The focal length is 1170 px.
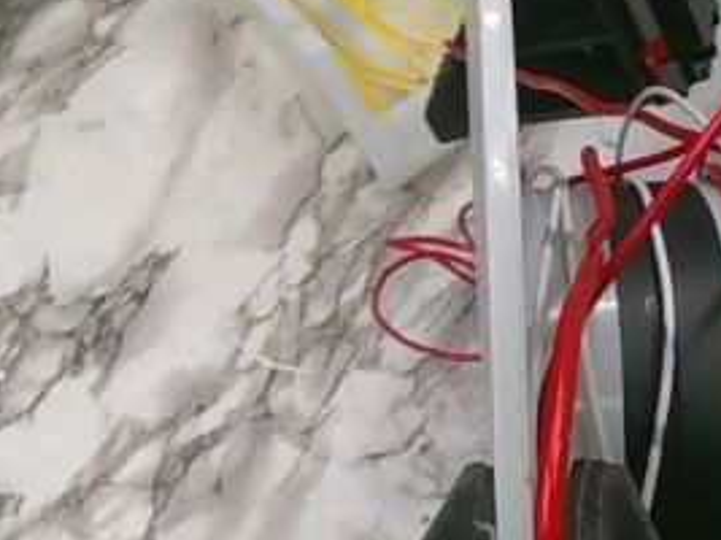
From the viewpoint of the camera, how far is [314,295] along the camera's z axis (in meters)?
0.526

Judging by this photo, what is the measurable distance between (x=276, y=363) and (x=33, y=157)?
6.35 inches

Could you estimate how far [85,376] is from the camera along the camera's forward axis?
0.528 meters

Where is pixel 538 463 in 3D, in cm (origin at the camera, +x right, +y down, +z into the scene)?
(1.9, 2.0, 12.1)

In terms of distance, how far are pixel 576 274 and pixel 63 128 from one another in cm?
47.3

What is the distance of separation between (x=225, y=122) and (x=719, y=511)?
17.53 inches

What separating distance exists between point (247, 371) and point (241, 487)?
5.1 centimetres

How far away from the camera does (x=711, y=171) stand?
0.178m

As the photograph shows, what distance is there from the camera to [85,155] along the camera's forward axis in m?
0.582

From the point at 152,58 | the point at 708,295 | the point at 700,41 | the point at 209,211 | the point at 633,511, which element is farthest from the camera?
the point at 152,58

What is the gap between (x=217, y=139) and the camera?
575 millimetres

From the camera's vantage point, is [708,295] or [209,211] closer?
[708,295]

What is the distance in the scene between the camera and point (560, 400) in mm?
129

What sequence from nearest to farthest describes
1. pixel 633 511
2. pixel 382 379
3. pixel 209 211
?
1. pixel 633 511
2. pixel 382 379
3. pixel 209 211

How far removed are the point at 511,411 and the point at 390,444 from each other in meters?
0.382

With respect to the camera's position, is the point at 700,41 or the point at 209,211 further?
the point at 209,211

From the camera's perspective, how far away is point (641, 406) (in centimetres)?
16.4

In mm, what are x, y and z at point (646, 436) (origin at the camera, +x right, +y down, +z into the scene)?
(41, 24, 163)

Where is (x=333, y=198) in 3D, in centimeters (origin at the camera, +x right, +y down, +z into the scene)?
(-1.0, -3.2, 54.8)

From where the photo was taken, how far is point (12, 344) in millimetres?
542

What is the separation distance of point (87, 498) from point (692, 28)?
31.6cm

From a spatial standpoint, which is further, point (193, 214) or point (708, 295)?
point (193, 214)

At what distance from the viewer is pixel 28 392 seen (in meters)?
0.529
